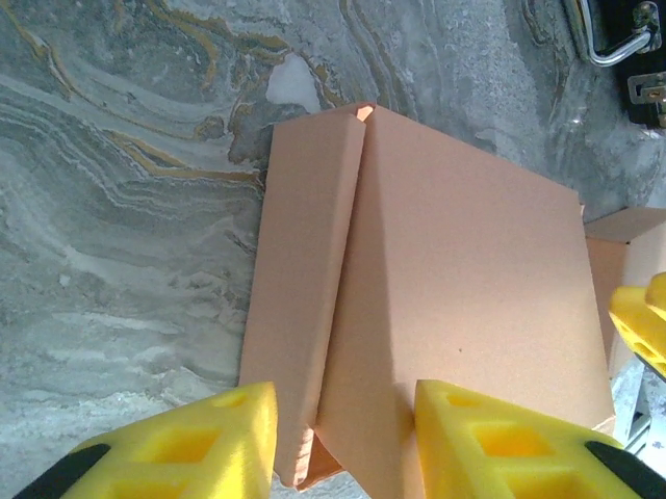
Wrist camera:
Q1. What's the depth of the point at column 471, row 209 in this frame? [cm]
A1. 12.5 cm, roughly.

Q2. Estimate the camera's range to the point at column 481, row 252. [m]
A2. 0.126 m.

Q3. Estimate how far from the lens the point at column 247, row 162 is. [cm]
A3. The point at column 247, row 162 sits about 13.0 cm away.

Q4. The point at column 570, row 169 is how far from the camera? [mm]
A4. Approximately 285 mm.

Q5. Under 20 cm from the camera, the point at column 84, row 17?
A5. yes

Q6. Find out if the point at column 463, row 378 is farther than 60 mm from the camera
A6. yes

